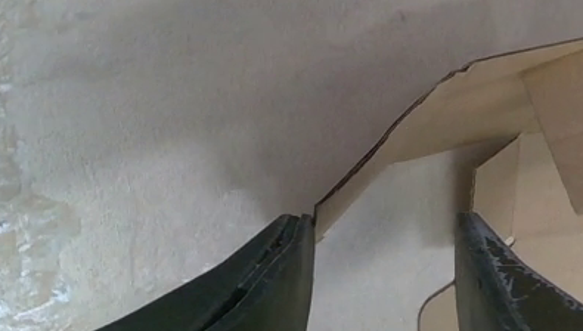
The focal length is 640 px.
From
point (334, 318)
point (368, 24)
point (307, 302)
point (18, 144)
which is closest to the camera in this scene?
point (307, 302)

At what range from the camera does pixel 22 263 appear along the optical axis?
198 millimetres

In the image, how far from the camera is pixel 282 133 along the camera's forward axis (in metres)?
0.215

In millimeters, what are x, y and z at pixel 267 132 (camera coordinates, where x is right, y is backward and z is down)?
(-7, -213, -11)

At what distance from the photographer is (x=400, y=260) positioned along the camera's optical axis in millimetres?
241

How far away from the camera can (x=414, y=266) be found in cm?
24.4

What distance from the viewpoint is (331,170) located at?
223 mm

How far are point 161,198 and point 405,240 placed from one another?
9.0 centimetres

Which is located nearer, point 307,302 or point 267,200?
point 307,302

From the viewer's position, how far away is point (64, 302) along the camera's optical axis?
8.07 inches

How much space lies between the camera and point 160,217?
0.683 feet

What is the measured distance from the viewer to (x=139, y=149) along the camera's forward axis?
201mm

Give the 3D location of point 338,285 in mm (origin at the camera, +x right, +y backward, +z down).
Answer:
(18, -234, 43)

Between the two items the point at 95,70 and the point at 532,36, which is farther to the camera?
the point at 532,36

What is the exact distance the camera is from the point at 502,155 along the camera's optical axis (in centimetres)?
24.0

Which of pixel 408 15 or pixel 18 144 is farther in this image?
pixel 408 15

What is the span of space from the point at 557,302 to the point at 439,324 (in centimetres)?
17.3

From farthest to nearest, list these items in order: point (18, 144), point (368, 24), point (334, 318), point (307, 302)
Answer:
1. point (334, 318)
2. point (368, 24)
3. point (18, 144)
4. point (307, 302)

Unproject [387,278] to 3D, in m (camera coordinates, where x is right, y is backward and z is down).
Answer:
(0.037, -0.241, 0.043)

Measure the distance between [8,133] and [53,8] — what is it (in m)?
0.036

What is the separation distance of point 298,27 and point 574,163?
0.330ft

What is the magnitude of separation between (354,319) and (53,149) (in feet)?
0.388

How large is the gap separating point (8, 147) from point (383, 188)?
0.386 feet
